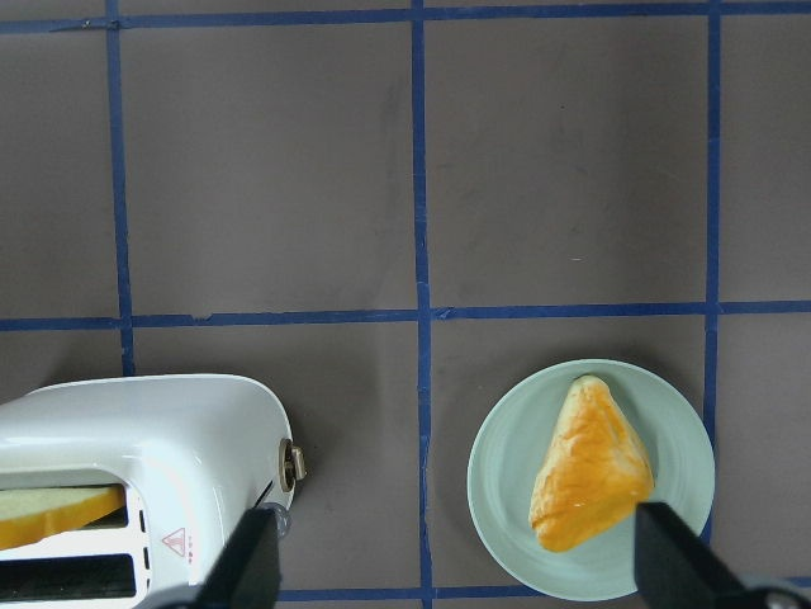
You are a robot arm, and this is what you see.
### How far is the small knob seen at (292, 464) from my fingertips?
0.312m

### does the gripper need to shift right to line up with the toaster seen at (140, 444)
no

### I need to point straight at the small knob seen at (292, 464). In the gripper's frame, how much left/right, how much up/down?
left: 0.102m and down: 0.090m

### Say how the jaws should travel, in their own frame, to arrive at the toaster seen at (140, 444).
left: 0.164m, down: 0.036m and forward: 0.169m

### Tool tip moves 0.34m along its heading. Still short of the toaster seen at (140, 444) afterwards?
no

